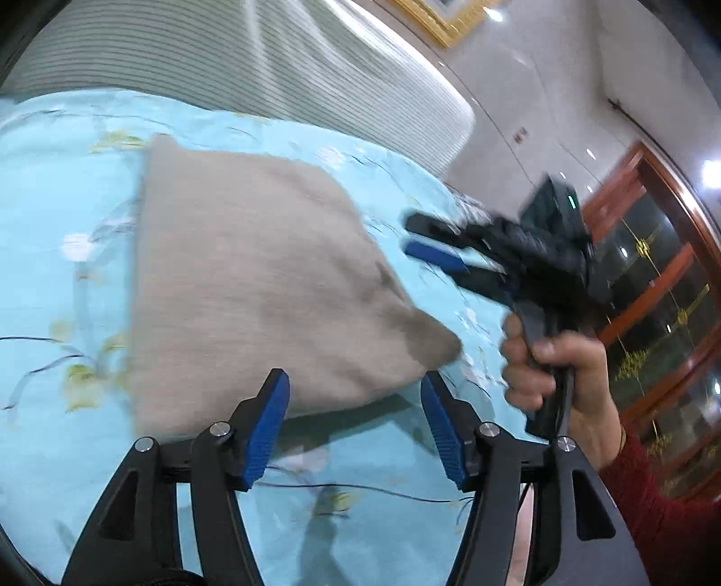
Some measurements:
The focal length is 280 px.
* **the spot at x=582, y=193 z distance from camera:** 149.1 cm
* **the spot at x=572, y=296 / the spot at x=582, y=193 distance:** 223.4 cm
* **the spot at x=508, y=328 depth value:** 18.1 cm
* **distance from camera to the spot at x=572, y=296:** 14.9 cm
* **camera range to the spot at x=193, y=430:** 11.5 cm
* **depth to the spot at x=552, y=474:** 4.9 cm
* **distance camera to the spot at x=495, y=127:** 104.8 cm
